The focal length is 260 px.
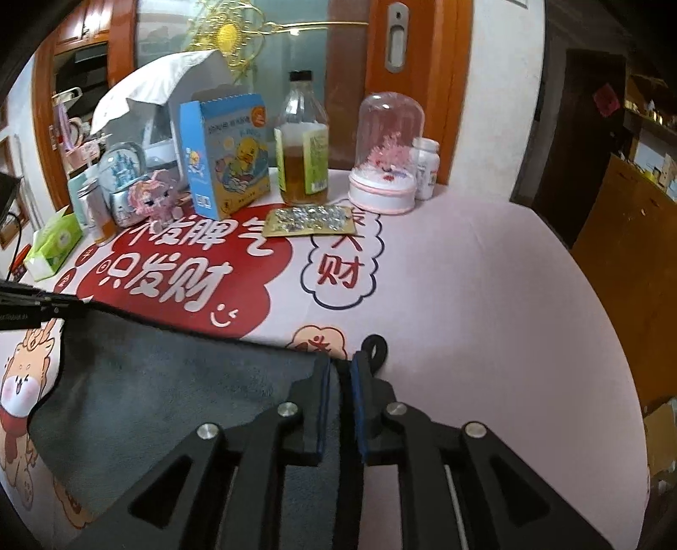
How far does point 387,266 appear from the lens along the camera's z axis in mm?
277

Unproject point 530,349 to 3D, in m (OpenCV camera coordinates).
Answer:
(0.189, 0.058, 0.201)

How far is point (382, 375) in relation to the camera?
18.7 centimetres

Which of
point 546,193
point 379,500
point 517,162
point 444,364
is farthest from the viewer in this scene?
point 546,193

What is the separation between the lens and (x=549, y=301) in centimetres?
24.9

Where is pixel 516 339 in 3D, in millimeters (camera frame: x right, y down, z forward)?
(175, 48, 210)

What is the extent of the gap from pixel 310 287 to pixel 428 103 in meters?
0.419

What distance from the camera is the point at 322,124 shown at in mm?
289

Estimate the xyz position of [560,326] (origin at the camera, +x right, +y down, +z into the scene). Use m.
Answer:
(0.260, 0.042, 0.221)

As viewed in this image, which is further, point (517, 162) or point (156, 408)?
point (517, 162)

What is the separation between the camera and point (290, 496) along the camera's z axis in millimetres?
112

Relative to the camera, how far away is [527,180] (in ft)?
7.330

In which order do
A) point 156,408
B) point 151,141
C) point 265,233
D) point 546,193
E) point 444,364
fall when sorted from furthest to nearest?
point 546,193 > point 151,141 > point 265,233 > point 444,364 > point 156,408

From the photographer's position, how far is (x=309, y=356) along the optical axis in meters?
0.188

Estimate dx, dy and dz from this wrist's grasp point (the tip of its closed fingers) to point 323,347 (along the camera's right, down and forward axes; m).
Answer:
(-0.014, 0.009, 0.074)

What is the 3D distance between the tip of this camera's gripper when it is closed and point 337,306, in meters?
0.109

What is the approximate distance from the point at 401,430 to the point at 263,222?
12.78 inches

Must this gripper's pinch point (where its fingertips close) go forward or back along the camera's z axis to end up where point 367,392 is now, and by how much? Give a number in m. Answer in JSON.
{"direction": "back", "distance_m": 0.043}

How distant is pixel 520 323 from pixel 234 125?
0.425 meters

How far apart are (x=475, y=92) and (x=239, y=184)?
0.460 metres

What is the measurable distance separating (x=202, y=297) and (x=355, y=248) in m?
0.178

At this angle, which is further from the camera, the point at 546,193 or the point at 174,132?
the point at 546,193

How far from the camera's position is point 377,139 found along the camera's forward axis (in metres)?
0.317

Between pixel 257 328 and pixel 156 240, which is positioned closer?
pixel 257 328

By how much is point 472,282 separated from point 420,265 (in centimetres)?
6.4

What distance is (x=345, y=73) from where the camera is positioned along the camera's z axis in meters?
0.385

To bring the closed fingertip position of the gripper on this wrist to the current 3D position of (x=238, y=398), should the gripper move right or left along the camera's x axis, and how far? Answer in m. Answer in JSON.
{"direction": "left", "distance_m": 0.071}
